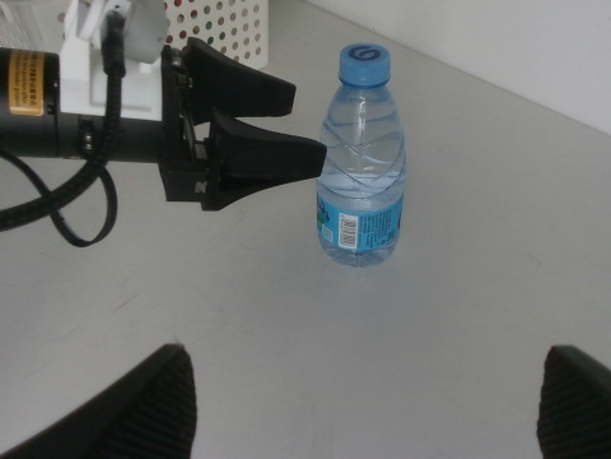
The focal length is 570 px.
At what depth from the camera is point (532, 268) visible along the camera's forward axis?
448 mm

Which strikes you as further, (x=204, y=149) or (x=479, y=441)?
(x=479, y=441)

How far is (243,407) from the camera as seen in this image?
369 millimetres

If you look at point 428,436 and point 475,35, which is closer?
point 428,436

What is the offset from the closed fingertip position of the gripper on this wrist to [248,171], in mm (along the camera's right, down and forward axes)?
(-45, -63, 203)

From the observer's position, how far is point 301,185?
1.736 feet

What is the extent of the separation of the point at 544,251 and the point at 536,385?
129 mm

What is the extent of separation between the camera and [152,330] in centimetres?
41.5

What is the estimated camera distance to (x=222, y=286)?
0.44 metres

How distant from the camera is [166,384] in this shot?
0.335ft

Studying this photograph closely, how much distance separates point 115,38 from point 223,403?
0.23m

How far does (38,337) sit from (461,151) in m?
0.40

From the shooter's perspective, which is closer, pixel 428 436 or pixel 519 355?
pixel 428 436

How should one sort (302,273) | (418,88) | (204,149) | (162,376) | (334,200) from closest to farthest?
1. (162,376)
2. (204,149)
3. (334,200)
4. (302,273)
5. (418,88)

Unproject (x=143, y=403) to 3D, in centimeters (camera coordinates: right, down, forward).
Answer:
(-2.6, 2.8, 9.4)

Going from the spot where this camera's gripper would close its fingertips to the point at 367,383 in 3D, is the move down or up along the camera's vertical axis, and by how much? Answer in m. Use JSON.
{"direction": "down", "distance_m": 0.070}

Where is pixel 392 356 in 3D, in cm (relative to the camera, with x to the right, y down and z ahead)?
(6.0, 8.7, 39.3)

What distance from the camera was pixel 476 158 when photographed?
21.72 inches

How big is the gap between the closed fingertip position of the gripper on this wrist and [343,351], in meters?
0.28

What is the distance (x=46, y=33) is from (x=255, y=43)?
0.798 ft

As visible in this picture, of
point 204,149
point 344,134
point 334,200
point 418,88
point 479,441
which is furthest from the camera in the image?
point 418,88

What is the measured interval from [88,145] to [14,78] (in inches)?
1.70

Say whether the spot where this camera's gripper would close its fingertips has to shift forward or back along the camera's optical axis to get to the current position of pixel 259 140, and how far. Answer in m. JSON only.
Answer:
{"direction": "forward", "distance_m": 0.191}

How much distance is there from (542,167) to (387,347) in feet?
0.86

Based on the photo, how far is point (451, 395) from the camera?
0.37 m

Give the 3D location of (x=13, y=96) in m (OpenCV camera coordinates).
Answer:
(-0.135, -0.062, 0.278)

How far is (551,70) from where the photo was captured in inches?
23.94
